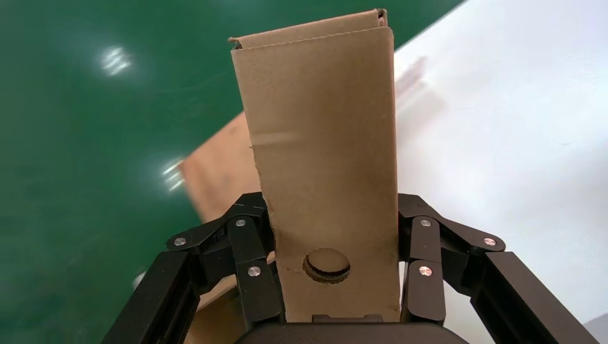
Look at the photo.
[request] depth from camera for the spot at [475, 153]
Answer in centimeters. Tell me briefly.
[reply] Measured from the camera, the spot at [475, 153] is 56.4 cm away.
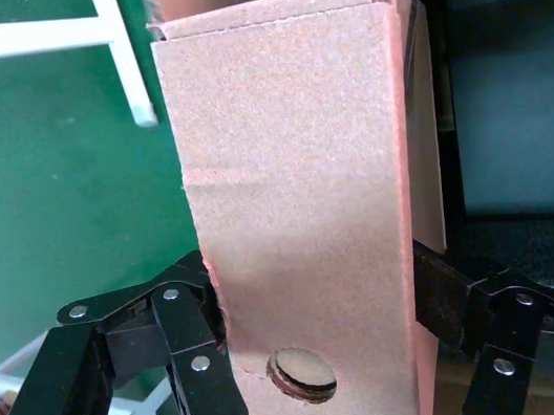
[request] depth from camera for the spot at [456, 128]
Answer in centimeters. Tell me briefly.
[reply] Measured from the camera, the spot at [456, 128] is 35.1 cm away.
